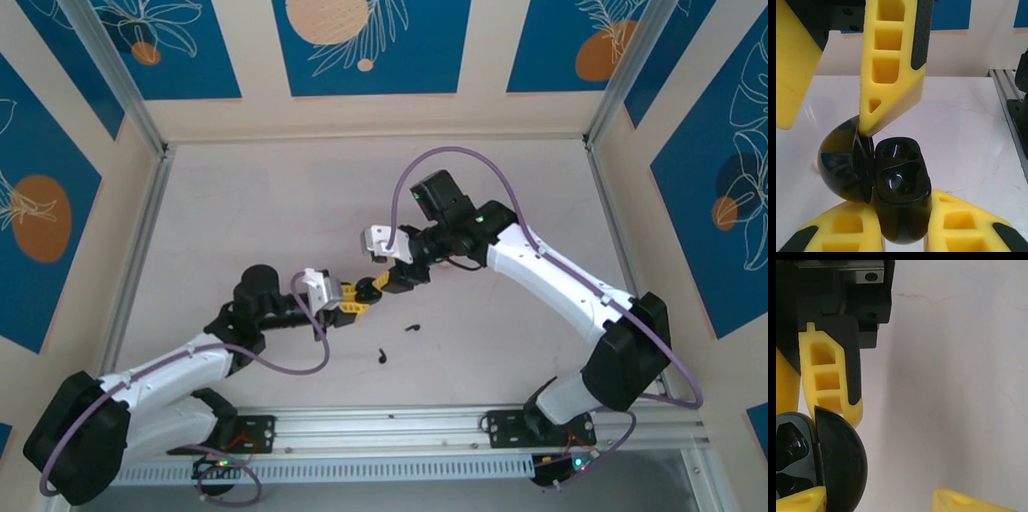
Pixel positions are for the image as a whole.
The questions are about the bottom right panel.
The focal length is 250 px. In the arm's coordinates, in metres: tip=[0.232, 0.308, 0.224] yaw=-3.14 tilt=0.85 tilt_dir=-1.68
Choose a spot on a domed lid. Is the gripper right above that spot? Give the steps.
Domed lid: pixel (844, 461)
Going straight down, the gripper lands at: (857, 505)
Error right in the image ≈ -0.016 m
Error up in the image ≈ 0.013 m
Image right, in the arm's axes = (cos(yaw), sin(yaw)) = (cos(-3.14), sin(-3.14)) = (-1.000, -0.002)
Image up, in the arm's axes = (-sin(yaw), cos(yaw)) = (0.002, -1.000)
Move = error right × image right + error up × image up = -0.016 × (-1.000, -0.002) + 0.013 × (0.002, -1.000) = (0.016, -0.013) m
Target = tip + move = (0.232, 0.308) + (0.016, -0.013) = (0.248, 0.295) m
Distance to move = √(0.016² + (-0.013)²) = 0.021 m
Lined up (within 0.02 m)? 0.021 ≥ 0.02, so no
